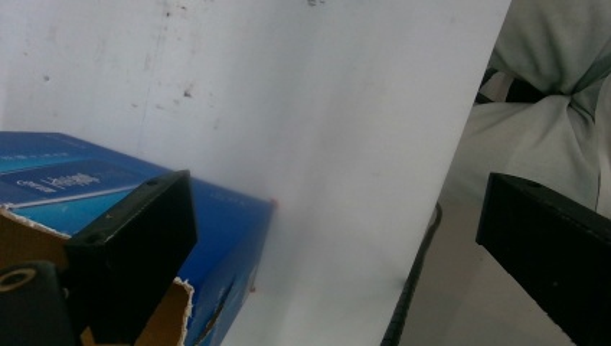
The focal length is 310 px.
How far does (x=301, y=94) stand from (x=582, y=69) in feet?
1.23

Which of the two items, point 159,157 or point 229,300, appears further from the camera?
point 159,157

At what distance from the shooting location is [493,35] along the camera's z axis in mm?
264

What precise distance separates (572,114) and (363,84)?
0.32 m

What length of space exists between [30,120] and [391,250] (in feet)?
1.30

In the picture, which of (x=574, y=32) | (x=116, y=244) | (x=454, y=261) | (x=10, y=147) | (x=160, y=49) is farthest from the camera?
(x=454, y=261)

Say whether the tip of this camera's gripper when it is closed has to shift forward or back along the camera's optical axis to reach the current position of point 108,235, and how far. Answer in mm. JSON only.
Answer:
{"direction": "back", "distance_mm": 51}

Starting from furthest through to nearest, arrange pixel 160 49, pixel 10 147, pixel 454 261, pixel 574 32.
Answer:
pixel 454 261 > pixel 574 32 > pixel 160 49 > pixel 10 147

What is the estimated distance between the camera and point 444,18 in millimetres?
267

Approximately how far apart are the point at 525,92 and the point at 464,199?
20.5 centimetres

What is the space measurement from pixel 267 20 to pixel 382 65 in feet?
0.37

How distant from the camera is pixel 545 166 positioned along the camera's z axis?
379 mm

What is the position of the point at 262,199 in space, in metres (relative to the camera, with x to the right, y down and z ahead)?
(-0.042, 0.026, 0.310)

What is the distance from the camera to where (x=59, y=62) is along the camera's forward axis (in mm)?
316

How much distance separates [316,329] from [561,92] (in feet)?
1.48

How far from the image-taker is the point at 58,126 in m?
0.33

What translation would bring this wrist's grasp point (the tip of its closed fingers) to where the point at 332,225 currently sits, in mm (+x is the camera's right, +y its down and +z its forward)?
(16, 43, 191)

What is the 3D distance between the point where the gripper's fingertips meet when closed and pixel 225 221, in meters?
0.15

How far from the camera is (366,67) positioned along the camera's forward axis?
280 millimetres

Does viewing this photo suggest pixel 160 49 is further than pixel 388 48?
Yes

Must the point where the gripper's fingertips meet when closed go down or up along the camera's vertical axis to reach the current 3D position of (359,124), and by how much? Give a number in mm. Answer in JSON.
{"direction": "up", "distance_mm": 52}

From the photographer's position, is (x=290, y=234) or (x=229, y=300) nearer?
(x=229, y=300)

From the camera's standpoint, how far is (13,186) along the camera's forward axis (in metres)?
0.18

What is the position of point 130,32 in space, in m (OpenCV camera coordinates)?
(-0.171, -0.137, 0.302)

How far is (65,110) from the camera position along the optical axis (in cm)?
32.3

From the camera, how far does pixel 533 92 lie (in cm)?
46.4

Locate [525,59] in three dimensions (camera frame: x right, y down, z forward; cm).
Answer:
(29.6, -15.3, 41.9)
